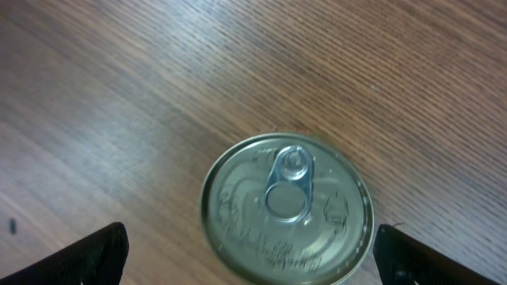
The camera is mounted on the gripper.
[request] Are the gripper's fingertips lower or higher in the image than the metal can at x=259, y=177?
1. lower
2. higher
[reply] 1.
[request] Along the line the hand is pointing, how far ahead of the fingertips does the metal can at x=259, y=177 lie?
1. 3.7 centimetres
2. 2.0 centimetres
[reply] 1.
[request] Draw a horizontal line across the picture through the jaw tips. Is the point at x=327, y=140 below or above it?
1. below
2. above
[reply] 2.
